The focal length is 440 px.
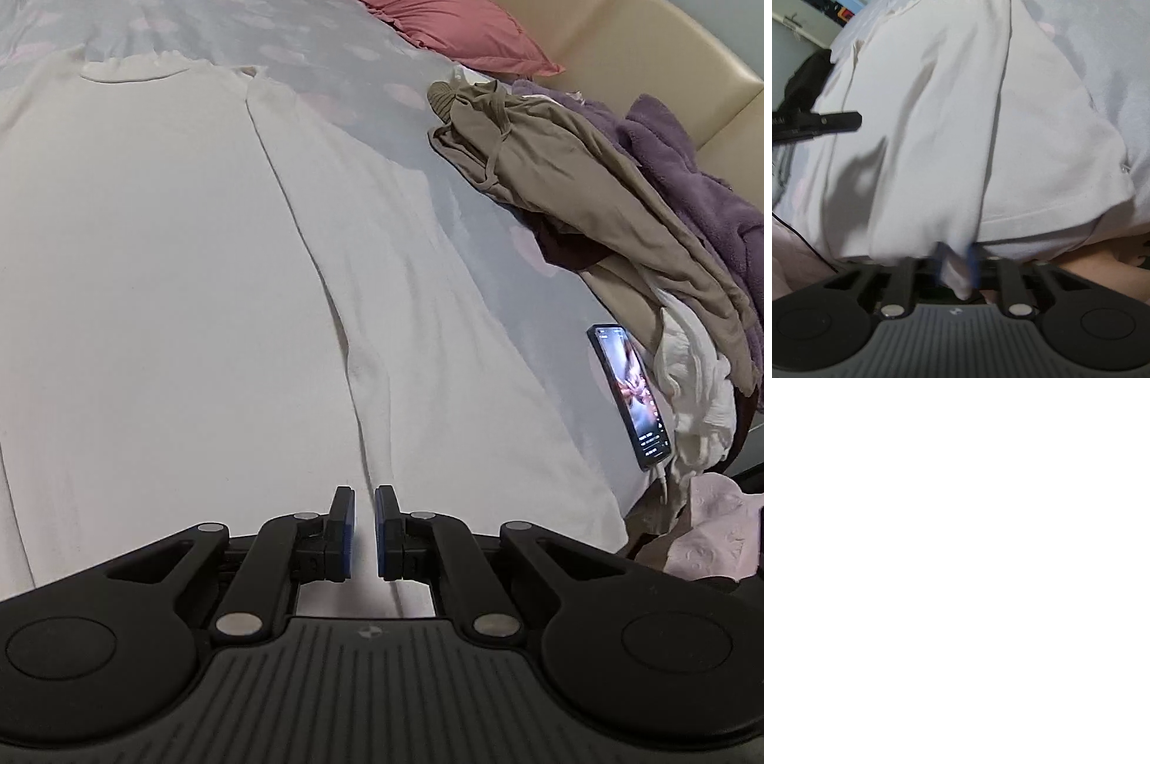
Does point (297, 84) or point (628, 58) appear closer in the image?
point (297, 84)

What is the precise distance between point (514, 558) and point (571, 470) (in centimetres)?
24.8

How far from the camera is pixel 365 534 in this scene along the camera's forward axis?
0.661ft

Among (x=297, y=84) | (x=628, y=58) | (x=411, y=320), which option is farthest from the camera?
(x=628, y=58)

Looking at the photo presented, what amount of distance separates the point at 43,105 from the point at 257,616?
0.406m

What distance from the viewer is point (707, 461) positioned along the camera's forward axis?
0.420m

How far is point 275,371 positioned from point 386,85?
1.635 feet

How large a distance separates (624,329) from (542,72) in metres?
0.862

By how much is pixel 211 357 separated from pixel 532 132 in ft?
1.624

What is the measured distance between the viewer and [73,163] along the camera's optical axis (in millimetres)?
217

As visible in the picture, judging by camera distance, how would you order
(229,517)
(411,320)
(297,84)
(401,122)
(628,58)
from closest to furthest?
(229,517) → (411,320) → (297,84) → (401,122) → (628,58)

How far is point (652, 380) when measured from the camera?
46.7cm

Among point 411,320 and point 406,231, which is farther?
point 406,231

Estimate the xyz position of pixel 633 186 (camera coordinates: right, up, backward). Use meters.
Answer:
(0.325, 0.253, -0.461)

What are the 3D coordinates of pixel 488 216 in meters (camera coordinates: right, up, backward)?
(0.112, 0.172, -0.428)

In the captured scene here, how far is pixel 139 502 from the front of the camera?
161 millimetres

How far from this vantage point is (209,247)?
24.0 centimetres

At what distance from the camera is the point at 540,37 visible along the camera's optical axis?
3.008ft

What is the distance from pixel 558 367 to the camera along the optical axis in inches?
14.20

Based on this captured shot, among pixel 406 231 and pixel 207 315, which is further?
pixel 406 231

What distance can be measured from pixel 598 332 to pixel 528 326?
11.1 cm

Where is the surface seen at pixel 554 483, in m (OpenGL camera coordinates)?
(0.122, -0.070, -0.288)

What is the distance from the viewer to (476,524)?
23.7cm
